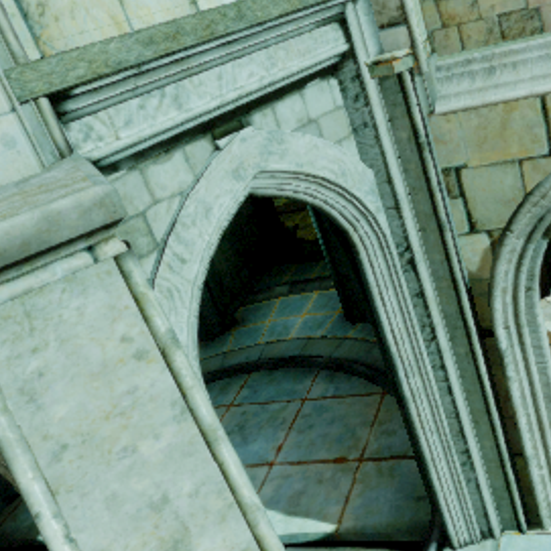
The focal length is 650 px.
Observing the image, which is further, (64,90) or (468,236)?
(468,236)

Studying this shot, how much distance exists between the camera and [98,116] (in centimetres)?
446

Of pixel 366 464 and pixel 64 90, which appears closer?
pixel 64 90

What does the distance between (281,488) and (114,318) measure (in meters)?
8.38

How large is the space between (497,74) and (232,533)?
4.69m

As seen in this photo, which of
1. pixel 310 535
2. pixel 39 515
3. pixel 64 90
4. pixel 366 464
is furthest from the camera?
pixel 366 464

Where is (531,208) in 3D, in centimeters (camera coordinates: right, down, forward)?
(256, -66, 611)

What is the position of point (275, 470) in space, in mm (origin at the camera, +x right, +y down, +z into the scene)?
(122, 3200, 11414)

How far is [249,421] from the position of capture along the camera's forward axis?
12.9 meters

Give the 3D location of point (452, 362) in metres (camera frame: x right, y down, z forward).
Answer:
(2.06, 1.00, 7.35)

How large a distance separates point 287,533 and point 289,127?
6.65 metres

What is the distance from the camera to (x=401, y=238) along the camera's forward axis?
673 cm

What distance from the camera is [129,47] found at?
428 centimetres

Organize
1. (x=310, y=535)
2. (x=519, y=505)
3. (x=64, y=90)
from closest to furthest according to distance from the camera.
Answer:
1. (x=64, y=90)
2. (x=519, y=505)
3. (x=310, y=535)

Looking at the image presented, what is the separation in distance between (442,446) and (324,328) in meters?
7.07

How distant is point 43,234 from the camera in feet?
10.2

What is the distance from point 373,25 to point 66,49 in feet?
9.29

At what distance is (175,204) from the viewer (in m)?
5.13

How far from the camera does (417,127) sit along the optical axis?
6092 millimetres

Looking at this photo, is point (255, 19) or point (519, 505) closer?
point (255, 19)

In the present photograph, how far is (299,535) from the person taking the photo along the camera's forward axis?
32.9 ft

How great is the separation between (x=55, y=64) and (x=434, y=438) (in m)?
5.85

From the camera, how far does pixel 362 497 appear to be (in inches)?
397
